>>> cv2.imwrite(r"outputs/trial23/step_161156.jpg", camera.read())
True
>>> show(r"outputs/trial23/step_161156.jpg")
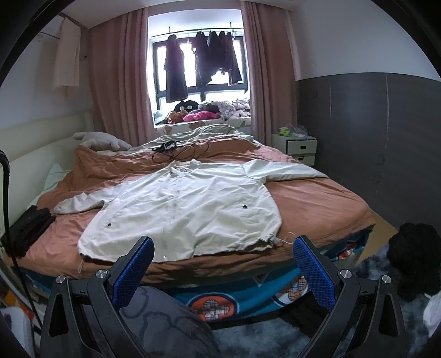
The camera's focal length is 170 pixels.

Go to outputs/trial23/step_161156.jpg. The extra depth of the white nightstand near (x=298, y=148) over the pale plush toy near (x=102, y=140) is 49 centimetres.
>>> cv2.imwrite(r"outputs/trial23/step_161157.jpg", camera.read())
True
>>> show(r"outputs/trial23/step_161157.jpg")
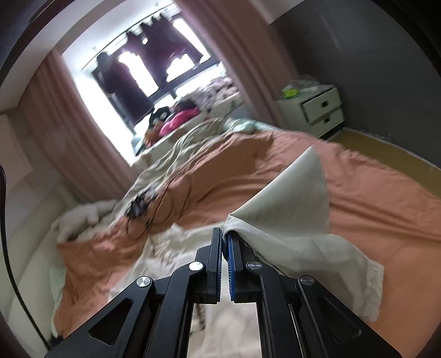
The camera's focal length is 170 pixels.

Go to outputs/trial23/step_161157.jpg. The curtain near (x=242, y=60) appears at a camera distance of 108 centimetres.
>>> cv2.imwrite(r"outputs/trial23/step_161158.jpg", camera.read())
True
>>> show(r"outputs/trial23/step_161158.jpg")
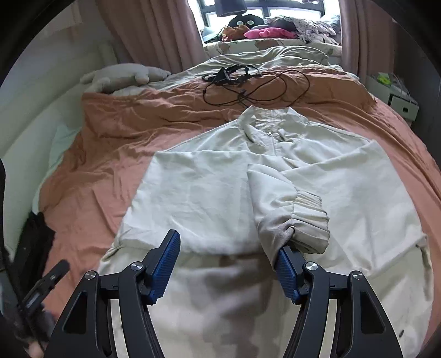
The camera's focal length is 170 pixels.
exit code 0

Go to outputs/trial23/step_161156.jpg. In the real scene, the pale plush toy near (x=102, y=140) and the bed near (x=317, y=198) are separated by 160 centimetres, point to point.
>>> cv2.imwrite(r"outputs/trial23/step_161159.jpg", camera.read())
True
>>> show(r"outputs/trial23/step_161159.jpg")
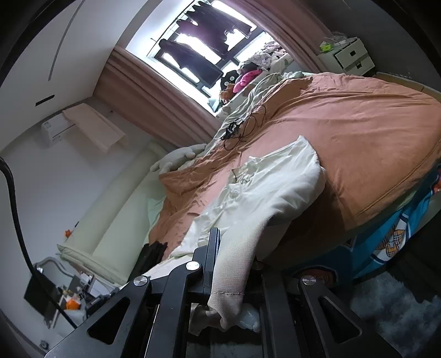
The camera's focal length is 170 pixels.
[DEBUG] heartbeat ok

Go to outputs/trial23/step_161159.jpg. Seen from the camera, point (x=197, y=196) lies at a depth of 117 centimetres.
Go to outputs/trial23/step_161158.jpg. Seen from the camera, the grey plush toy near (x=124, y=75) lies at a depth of 70 centimetres.
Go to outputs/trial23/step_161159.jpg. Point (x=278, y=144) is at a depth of 67 centimetres.
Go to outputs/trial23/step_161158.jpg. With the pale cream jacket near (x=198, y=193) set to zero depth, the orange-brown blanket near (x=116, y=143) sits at 27 centimetres.
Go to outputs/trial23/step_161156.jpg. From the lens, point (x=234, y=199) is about 56 centimetres away.
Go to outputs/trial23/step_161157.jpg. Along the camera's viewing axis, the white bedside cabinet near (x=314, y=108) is 98 centimetres out.
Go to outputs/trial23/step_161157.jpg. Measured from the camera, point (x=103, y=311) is 4 centimetres away.
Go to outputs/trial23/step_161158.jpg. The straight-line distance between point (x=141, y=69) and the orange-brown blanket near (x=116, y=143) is 58 centimetres.
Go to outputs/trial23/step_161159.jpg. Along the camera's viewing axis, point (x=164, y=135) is 207 centimetres out.
